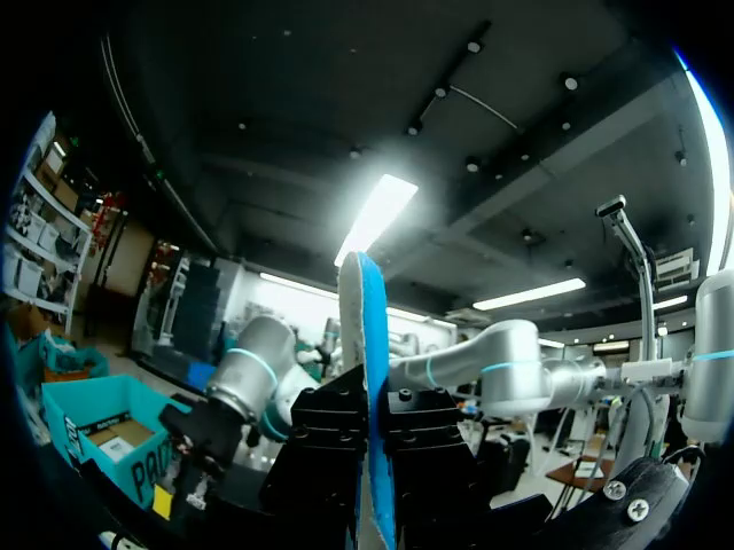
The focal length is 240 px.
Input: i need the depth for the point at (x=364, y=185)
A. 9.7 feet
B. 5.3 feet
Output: A.
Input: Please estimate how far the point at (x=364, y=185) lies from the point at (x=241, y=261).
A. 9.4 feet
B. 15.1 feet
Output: B.
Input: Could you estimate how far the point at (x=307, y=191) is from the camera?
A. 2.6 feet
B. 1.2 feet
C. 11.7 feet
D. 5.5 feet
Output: C.
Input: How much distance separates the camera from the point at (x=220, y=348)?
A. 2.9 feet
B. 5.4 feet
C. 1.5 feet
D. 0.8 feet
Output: B.
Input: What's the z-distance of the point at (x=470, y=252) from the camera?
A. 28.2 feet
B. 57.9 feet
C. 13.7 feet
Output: C.
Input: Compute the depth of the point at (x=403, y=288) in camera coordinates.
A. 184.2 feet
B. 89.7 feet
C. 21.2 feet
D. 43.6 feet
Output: C.
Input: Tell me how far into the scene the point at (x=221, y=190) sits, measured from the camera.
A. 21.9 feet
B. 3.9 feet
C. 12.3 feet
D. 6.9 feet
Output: C.
